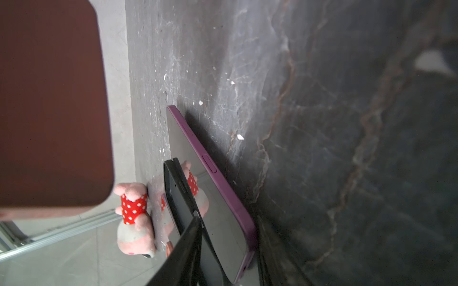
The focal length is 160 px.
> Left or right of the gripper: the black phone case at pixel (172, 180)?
From what I can see, left.
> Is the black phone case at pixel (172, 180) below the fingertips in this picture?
No.
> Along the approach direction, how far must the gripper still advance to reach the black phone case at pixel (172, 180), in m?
Roughly 0.089 m.
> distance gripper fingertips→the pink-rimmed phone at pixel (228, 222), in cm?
roughly 0.3 cm
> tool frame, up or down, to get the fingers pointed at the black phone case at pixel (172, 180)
It's down.
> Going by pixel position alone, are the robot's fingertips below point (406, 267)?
No.
